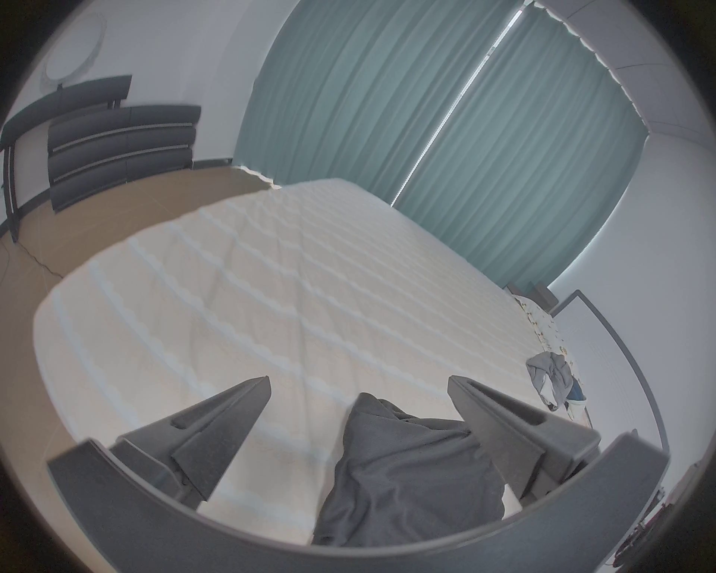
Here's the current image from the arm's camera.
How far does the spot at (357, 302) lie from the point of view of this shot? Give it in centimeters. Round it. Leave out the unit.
37

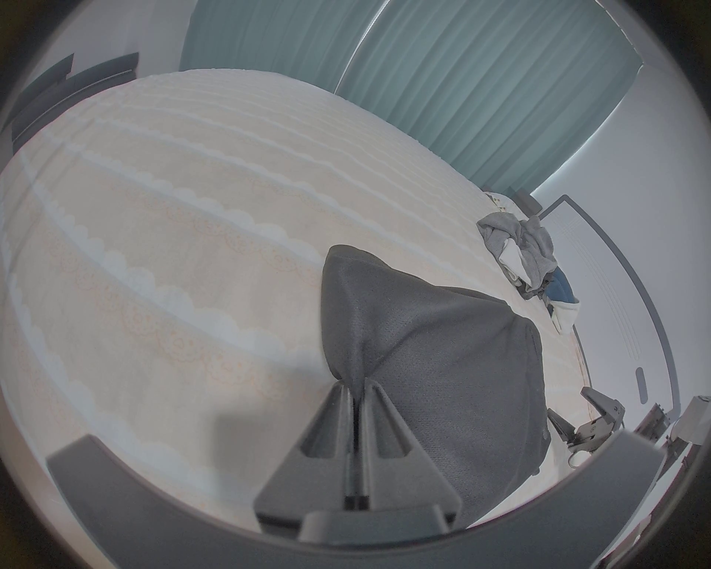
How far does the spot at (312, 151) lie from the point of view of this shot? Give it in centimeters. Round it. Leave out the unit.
24

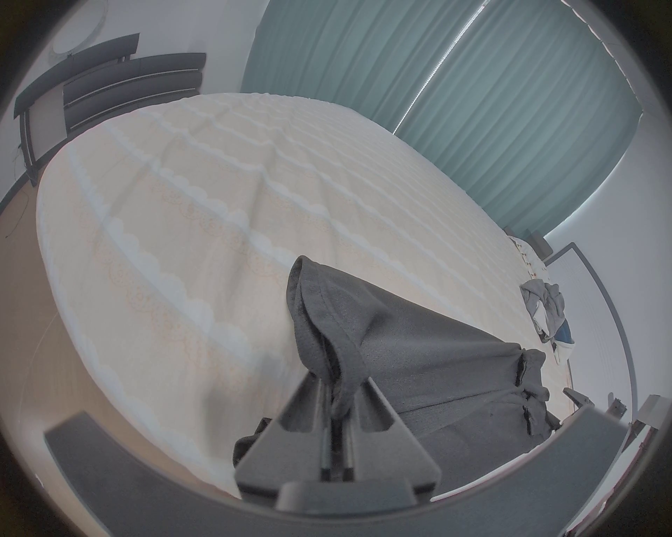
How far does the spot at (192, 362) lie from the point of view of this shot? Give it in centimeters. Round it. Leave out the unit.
8

